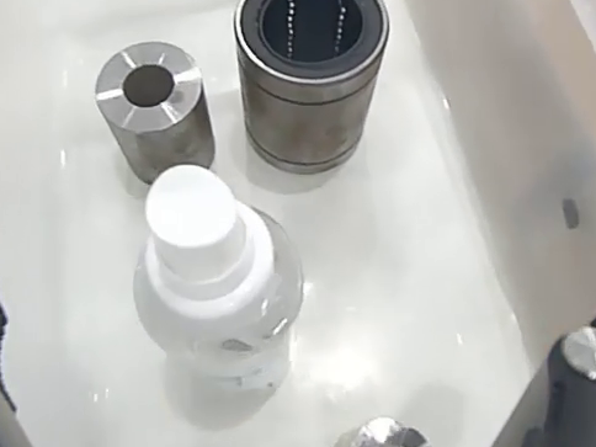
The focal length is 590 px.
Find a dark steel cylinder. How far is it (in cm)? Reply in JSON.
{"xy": [312, 26], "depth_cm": 21.6}
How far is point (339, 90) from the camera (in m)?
0.190
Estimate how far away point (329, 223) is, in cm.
24.1
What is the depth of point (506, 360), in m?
0.218
